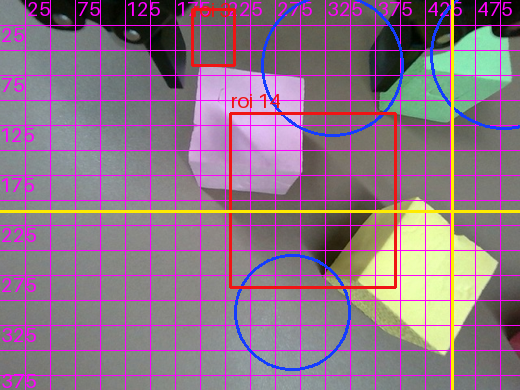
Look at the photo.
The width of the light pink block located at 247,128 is 6.2 cm.
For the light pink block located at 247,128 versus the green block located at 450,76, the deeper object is the green block.
